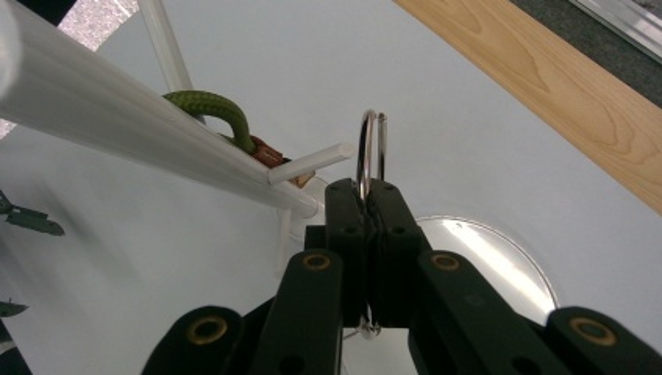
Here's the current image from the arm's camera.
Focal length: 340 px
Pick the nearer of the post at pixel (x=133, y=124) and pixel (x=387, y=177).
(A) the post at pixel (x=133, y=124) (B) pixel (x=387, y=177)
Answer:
(A)
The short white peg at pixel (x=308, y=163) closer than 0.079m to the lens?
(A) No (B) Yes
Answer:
(A)
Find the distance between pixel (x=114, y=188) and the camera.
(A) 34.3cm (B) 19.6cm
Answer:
(A)
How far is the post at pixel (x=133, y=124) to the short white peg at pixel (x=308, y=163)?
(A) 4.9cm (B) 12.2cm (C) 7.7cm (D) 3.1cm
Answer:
(C)
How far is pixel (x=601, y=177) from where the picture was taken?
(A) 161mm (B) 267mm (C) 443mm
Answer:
(B)
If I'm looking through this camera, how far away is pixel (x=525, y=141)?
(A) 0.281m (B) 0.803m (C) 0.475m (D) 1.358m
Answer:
(A)
